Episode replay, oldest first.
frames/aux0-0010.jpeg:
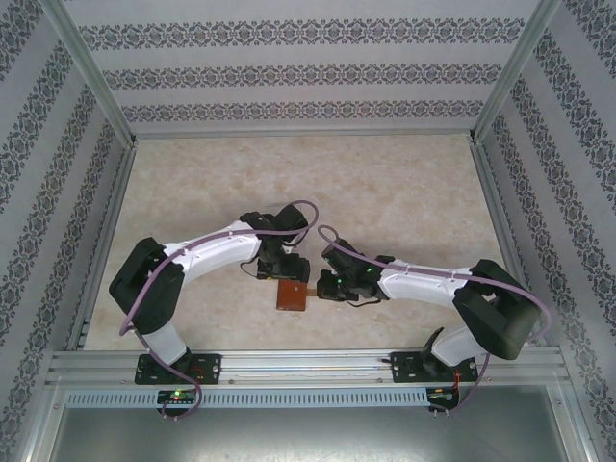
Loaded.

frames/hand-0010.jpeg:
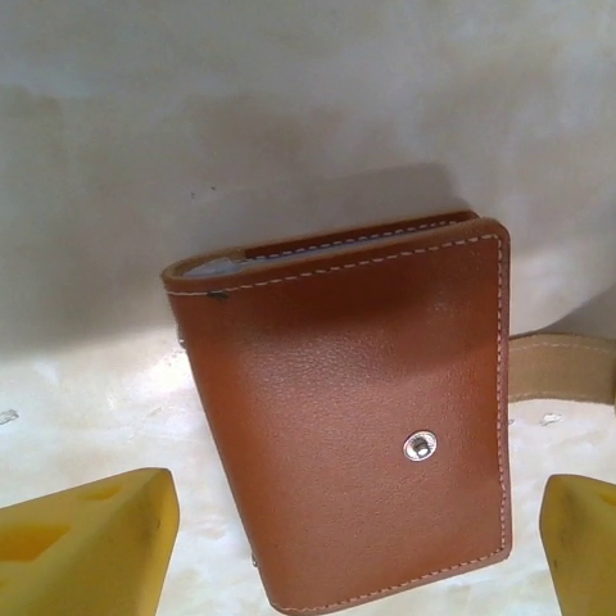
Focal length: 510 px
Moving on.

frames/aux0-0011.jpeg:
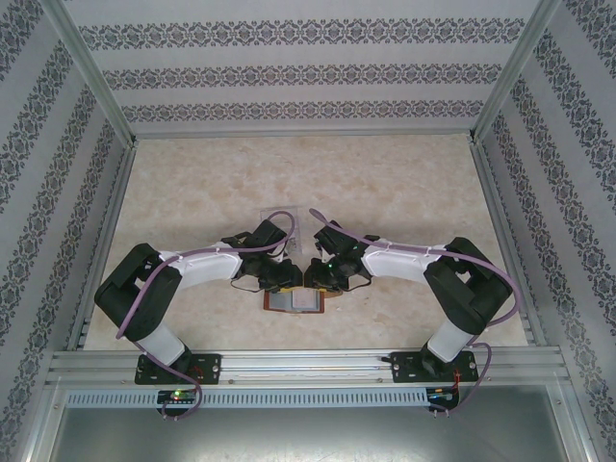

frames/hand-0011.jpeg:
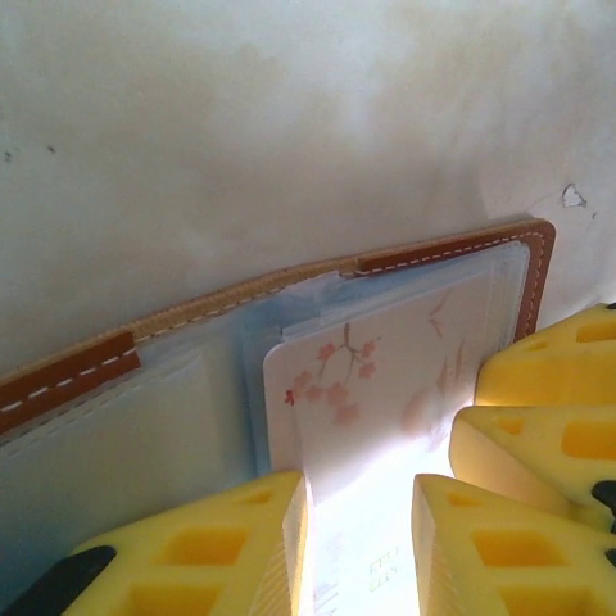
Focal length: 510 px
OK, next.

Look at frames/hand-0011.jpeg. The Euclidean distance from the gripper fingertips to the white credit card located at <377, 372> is 1 inch.
